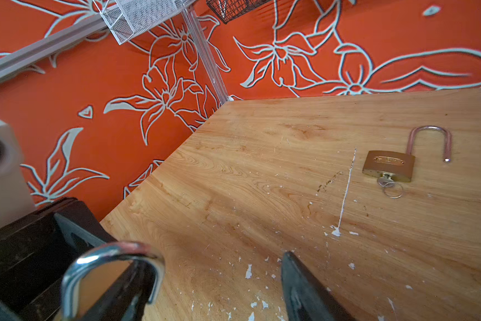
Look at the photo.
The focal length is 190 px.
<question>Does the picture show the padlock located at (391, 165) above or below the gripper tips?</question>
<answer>Above.</answer>
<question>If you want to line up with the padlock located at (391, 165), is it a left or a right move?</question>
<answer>Right.</answer>
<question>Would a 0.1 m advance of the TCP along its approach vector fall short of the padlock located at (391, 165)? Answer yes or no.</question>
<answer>Yes.</answer>
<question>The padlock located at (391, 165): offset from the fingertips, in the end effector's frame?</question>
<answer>Right 0.276 m / down 0.057 m / forward 0.187 m.</answer>
